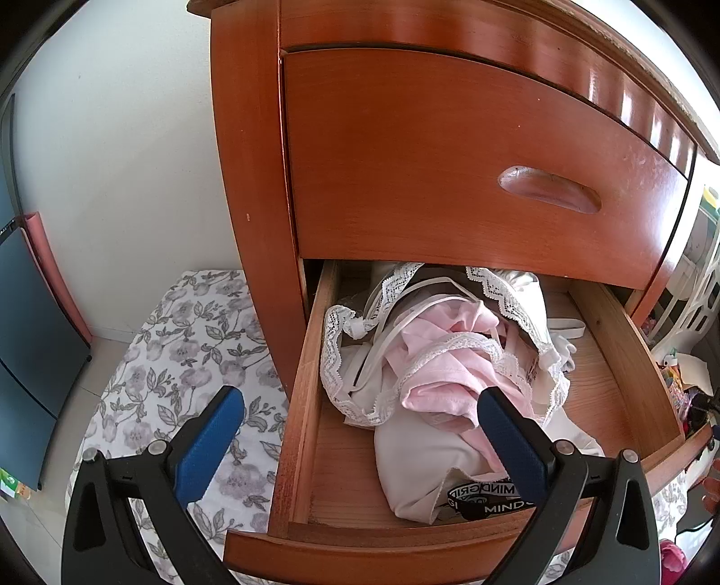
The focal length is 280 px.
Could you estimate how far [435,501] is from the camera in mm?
132

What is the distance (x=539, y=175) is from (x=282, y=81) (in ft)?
0.57

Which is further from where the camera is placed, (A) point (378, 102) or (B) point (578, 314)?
(B) point (578, 314)

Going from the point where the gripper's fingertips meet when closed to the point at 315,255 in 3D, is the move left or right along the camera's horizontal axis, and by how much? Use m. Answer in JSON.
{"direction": "left", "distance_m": 0.032}

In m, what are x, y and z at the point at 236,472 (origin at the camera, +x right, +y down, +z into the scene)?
(-0.172, 0.232, 0.310)

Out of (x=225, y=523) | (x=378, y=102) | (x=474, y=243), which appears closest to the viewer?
(x=378, y=102)

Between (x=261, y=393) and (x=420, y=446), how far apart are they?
319 mm

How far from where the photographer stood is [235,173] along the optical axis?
15.4cm

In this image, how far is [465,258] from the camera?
0.19 m

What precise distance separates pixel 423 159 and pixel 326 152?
5.9 cm

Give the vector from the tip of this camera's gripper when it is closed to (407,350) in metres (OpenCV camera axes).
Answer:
(0.031, -0.007, 0.045)

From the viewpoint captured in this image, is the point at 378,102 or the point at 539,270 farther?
the point at 539,270

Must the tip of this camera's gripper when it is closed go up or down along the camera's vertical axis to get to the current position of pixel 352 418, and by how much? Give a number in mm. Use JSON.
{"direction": "down", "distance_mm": 40}

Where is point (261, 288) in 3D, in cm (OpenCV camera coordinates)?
(-8.1, -1.6, 21.9)

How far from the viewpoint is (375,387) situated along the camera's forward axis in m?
0.19

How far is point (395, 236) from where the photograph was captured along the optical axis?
0.18 metres

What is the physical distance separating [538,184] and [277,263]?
20.0cm

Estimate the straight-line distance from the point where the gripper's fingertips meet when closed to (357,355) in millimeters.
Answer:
89

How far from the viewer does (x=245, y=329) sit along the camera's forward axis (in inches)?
20.06

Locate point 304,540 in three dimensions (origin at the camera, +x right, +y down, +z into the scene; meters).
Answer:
(-0.026, 0.110, 0.094)

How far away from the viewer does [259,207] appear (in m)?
0.17

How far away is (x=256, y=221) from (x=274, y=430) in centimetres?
31.0

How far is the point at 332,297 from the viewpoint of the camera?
24.6 centimetres

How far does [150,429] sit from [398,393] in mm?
448

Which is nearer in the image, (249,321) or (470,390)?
(470,390)

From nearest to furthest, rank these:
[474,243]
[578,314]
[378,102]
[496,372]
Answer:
1. [378,102]
2. [496,372]
3. [474,243]
4. [578,314]

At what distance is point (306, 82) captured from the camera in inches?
4.61
